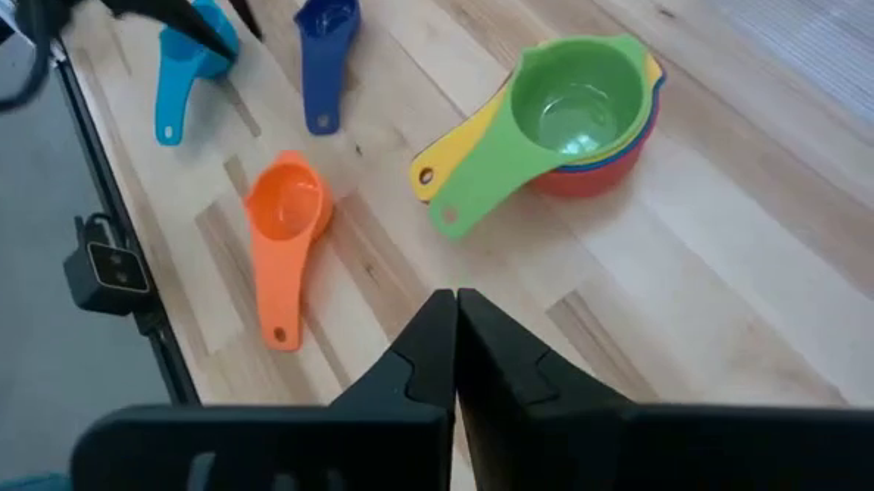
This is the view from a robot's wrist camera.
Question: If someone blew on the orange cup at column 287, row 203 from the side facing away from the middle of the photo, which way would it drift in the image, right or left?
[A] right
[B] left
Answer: A

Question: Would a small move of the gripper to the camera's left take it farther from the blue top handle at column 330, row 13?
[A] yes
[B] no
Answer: B

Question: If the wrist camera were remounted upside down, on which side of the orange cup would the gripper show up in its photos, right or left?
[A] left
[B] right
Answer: A

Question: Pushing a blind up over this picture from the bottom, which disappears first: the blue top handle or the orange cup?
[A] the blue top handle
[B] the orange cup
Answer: B

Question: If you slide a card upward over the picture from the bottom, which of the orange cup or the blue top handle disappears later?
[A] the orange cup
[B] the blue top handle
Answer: B

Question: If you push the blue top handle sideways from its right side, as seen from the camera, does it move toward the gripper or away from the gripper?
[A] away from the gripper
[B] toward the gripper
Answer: A

